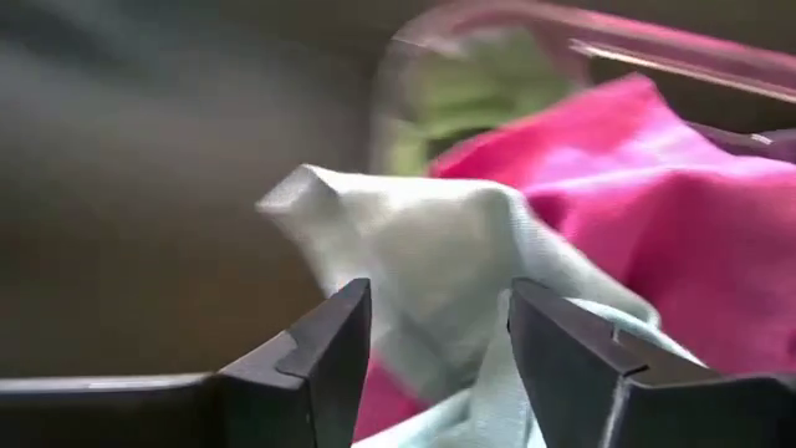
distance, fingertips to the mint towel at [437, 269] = 1.6 centimetres.
